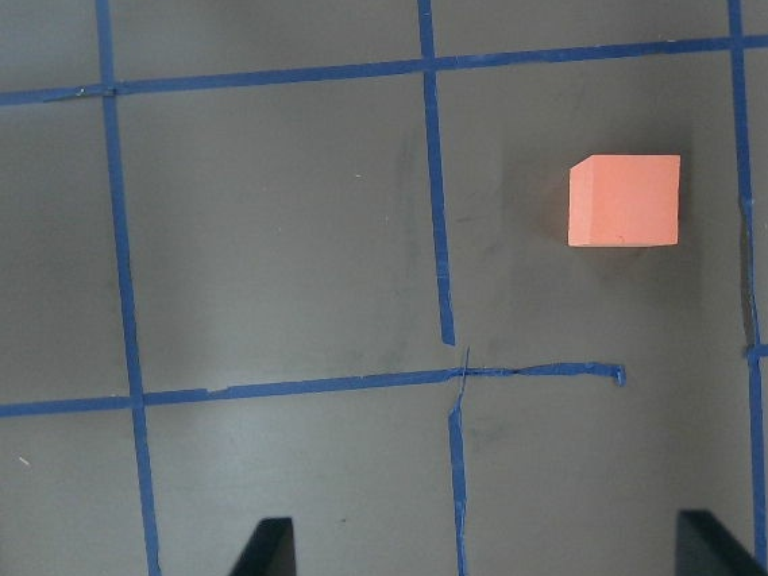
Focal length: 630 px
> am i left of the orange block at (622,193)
Yes.
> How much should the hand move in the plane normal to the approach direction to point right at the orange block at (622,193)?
0.111 meters to the right, 0.103 meters up.
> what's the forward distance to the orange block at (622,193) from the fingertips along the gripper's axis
Around 0.271 meters.
